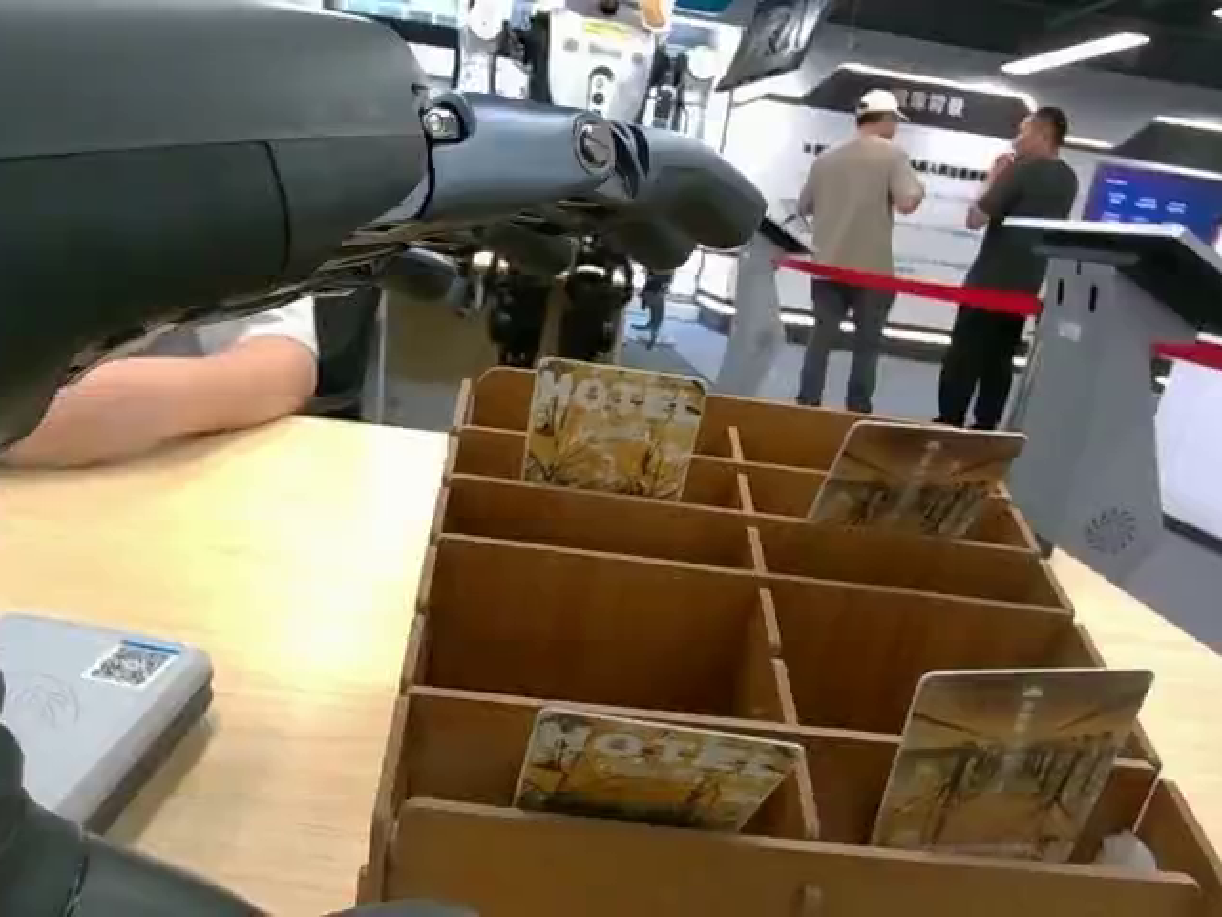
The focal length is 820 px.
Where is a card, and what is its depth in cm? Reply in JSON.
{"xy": [615, 415], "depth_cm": 21.5}
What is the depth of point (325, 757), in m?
0.245
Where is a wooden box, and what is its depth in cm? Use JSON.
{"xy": [705, 612], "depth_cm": 20.3}
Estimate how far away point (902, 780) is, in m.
0.164
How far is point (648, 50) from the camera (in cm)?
193.1
